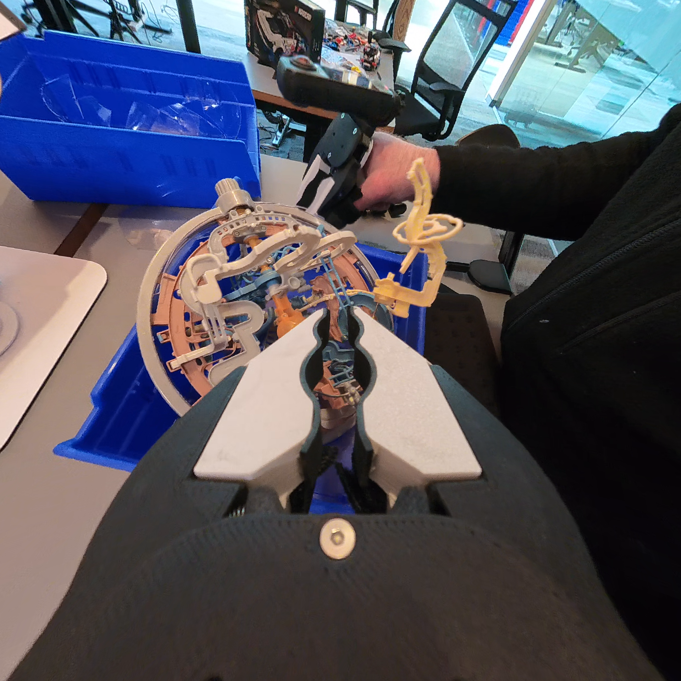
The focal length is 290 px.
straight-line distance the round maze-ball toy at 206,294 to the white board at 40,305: 0.279 metres
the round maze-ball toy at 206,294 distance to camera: 0.152 metres
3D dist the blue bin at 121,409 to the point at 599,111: 4.416 metres
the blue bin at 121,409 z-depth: 0.196 metres
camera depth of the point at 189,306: 0.168 metres
